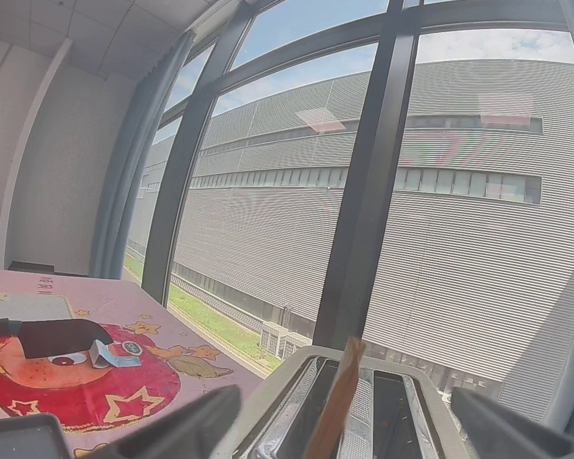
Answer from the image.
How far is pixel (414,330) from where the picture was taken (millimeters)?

~607 mm.

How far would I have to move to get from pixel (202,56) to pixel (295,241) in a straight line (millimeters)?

~2373 mm.

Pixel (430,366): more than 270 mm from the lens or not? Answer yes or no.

Yes.

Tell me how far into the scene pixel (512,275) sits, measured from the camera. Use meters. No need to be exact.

~0.46 m.

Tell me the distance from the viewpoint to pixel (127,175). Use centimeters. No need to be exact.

~207 cm.

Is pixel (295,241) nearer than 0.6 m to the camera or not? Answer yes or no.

No.

